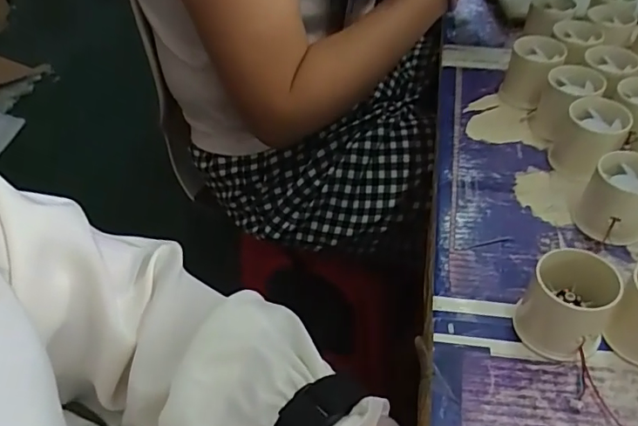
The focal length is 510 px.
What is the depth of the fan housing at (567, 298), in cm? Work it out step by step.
Endpoints: (590, 252), (541, 356)
Real size ≈ 7.4 cm
Size in the image = √((590 − 541)² + (356 − 252)²) = 115 px
Distance = focal length × real size ÷ size in the image = 510 × 7.4 ÷ 115 = 32.8 cm
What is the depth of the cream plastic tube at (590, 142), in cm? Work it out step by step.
Endpoints: (609, 99), (570, 178)
Real size ≈ 7.8 cm
Size in the image = √((609 − 570)² + (178 − 99)²) = 88 px
Distance = focal length × real size ÷ size in the image = 510 × 7.8 ÷ 88 = 45.2 cm
